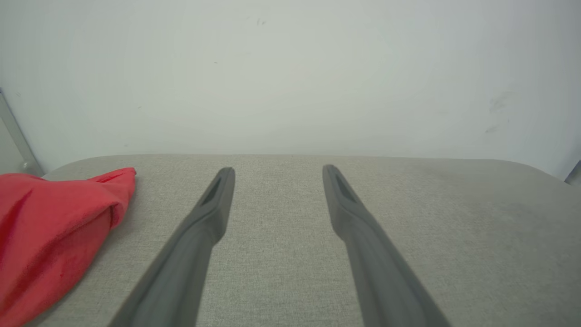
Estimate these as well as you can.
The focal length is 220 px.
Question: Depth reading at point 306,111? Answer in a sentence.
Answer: Looking through the camera, point 306,111 is about 60.8 cm away.

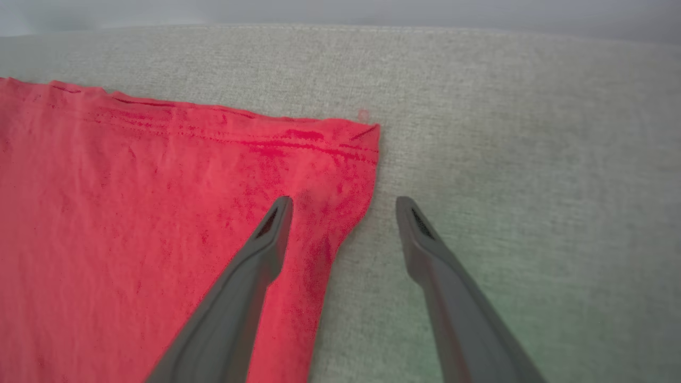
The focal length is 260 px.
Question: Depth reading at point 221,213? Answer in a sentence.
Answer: Looking through the camera, point 221,213 is about 13.6 cm away.

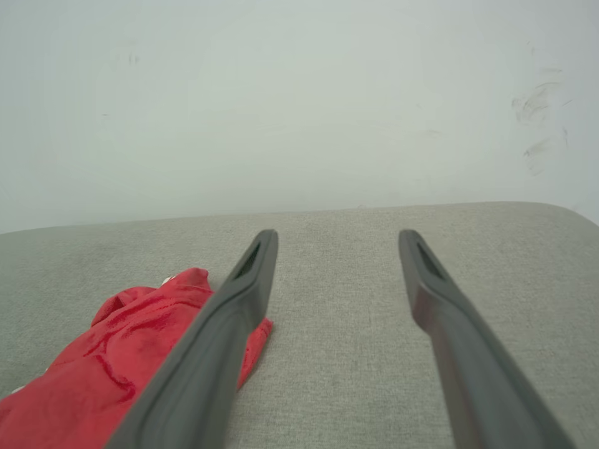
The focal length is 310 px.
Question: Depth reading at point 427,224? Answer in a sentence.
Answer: Looking through the camera, point 427,224 is about 40.2 cm away.

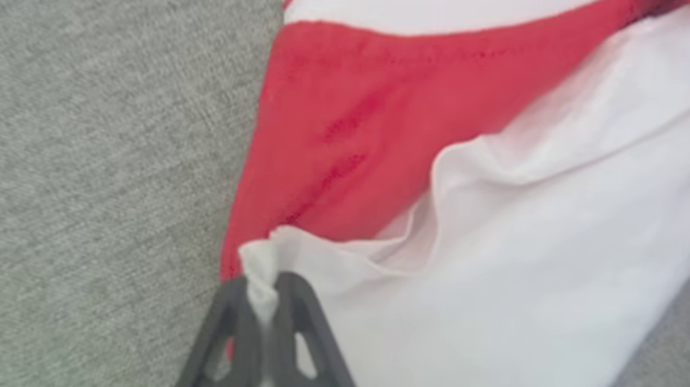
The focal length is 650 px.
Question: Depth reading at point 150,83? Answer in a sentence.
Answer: Looking through the camera, point 150,83 is about 14.5 cm away.

